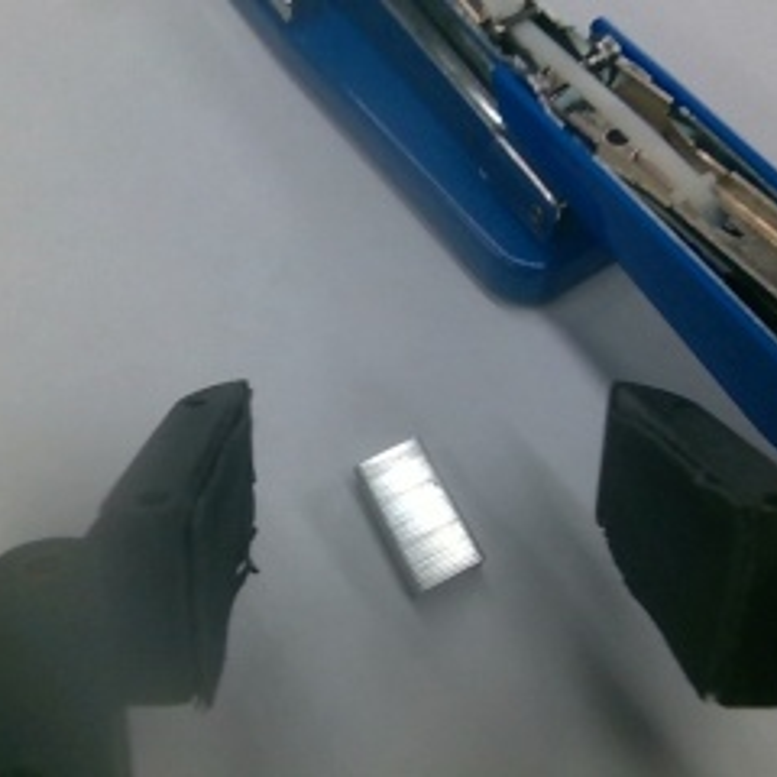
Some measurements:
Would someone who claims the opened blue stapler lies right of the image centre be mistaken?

no

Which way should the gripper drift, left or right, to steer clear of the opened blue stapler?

left

